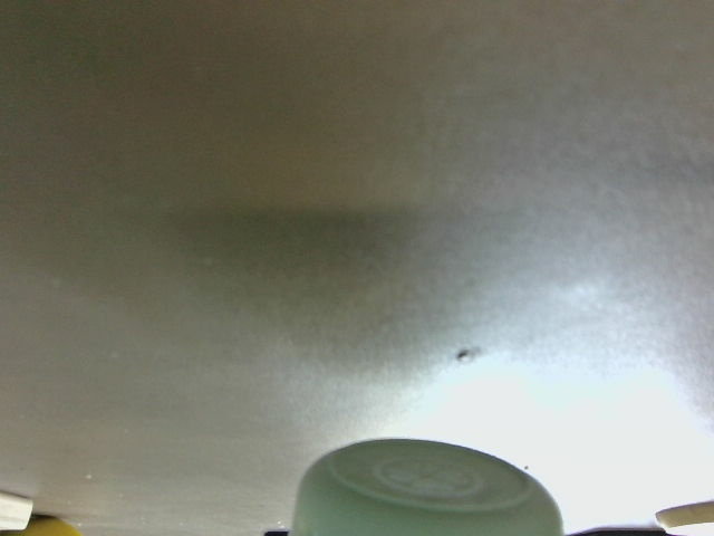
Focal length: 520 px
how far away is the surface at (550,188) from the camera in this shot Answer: 6.6 centimeters
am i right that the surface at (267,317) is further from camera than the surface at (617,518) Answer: no
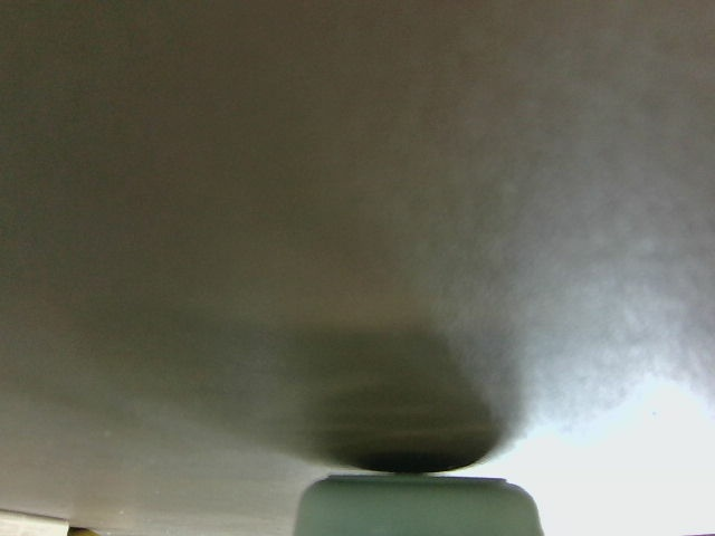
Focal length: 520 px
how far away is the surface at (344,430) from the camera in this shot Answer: 9.9 centimeters
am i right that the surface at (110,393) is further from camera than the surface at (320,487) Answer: no
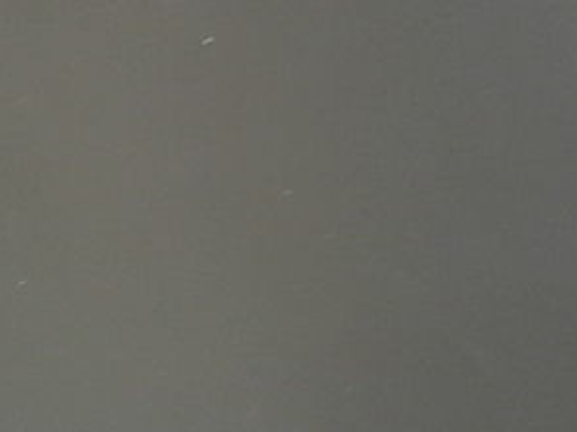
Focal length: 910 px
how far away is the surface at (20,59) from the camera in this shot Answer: 32.1 centimeters
